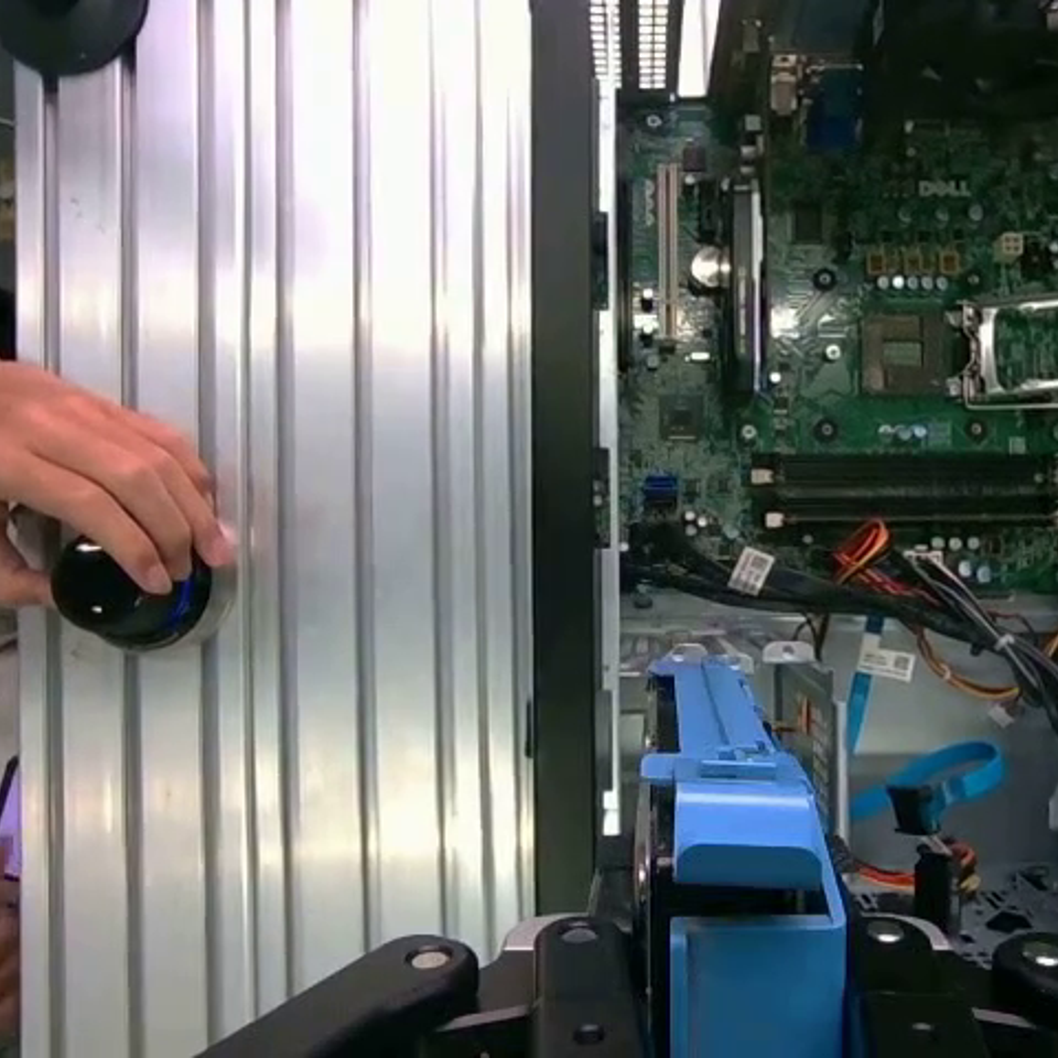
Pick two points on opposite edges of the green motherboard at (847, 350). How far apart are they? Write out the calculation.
Real span ≈ 19.9 cm
Edges: (847, 131), (847, 534)
Span in the image = 534 - 131 = 403 px
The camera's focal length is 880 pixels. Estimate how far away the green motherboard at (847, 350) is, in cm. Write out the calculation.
Depth = focal length * real span / span in the image = 880 * 19.9 / 403 = 43.5 cm
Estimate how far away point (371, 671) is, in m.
0.446
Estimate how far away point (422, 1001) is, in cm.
9.8
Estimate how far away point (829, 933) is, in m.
0.105
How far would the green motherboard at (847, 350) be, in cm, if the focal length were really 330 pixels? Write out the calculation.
Depth = focal length * real span / span in the image = 330 * 19.9 / 403 = 16.3 cm
